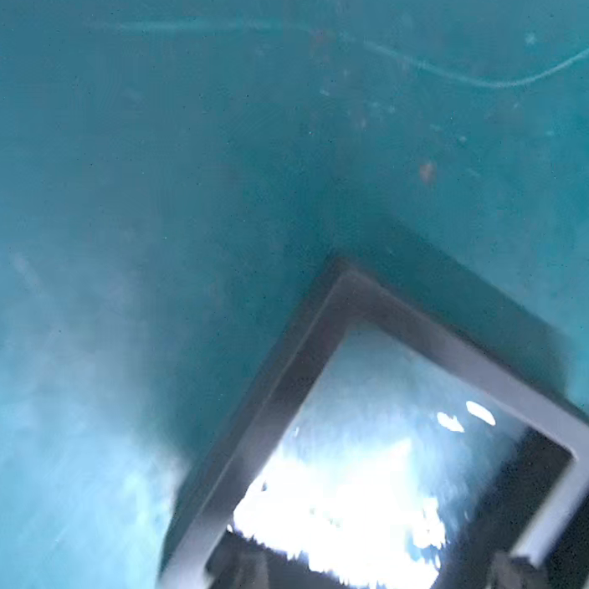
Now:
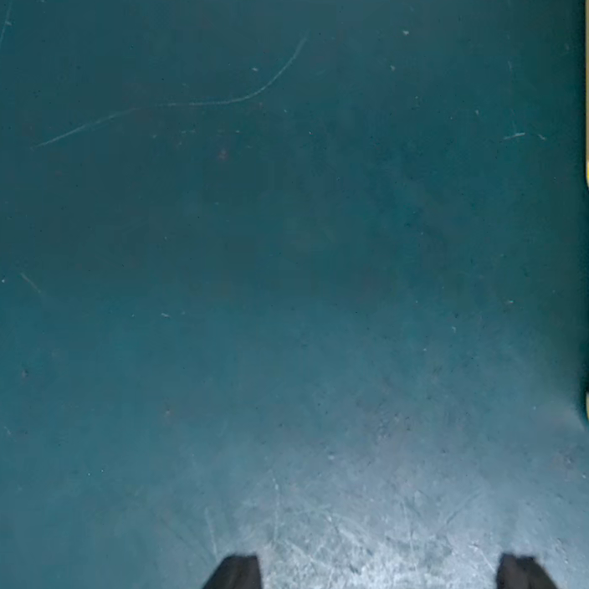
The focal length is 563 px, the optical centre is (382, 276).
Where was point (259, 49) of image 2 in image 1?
[551, 5]
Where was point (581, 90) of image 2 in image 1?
out of view
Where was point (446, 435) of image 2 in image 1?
out of view
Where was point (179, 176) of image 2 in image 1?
[342, 177]
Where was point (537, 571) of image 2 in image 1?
on the gripper
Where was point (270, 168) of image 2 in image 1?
[491, 220]
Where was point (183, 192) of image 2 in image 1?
[340, 207]
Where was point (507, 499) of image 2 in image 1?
out of view
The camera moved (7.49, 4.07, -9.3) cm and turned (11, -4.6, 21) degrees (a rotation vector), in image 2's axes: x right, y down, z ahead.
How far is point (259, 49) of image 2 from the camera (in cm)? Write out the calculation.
Same point in image 1: (551, 5)
Lens distortion: small, but non-square pixels can throw off triangulation
Estimated depth ≈ 21.7 cm
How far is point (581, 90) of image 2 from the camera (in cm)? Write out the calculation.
Same point in image 1: out of view, so can't triangulate
Estimated depth ≈ 23.3 cm
